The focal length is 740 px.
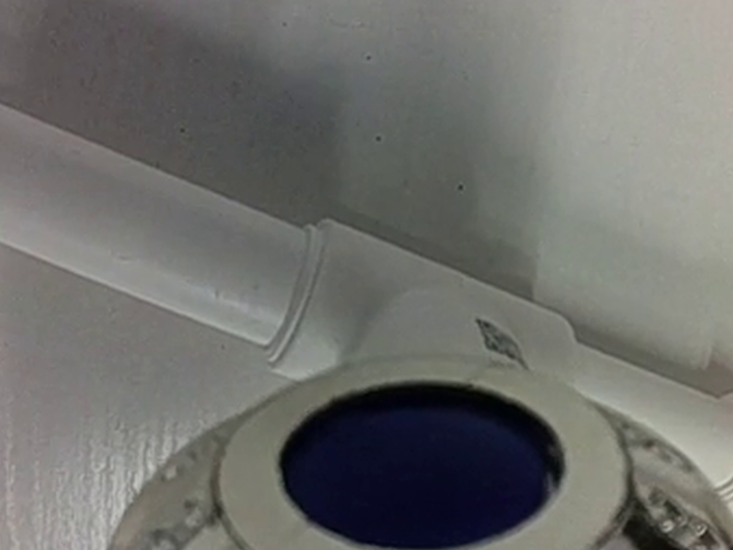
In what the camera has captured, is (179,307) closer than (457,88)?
Yes

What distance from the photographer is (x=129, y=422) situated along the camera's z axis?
0.17m

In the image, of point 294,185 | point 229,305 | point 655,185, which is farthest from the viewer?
point 655,185

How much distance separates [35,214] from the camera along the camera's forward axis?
132 mm

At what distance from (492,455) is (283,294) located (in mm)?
71

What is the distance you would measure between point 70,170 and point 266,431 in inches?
2.83

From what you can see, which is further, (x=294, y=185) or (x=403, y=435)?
(x=294, y=185)

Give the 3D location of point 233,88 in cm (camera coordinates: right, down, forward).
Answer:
(-3.0, -4.2, 16.3)

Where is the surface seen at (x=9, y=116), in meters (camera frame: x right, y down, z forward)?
(-0.070, -0.030, 0.131)

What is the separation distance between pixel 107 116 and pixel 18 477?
3.43 inches

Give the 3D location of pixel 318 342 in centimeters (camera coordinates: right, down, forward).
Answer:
(-1.0, 1.3, 14.8)

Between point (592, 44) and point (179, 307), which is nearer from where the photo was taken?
point (179, 307)

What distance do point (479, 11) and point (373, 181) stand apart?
0.166ft

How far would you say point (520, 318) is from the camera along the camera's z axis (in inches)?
6.19

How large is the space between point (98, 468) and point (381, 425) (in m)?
0.10

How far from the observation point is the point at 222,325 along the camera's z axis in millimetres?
150

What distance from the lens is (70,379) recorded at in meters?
0.16

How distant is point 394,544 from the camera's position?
0.08 metres

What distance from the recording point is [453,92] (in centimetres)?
17.5

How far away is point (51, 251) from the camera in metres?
0.14

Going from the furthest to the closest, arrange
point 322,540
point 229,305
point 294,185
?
point 294,185 → point 229,305 → point 322,540

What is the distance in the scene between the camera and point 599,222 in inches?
7.43

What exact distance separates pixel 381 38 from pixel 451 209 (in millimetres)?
45
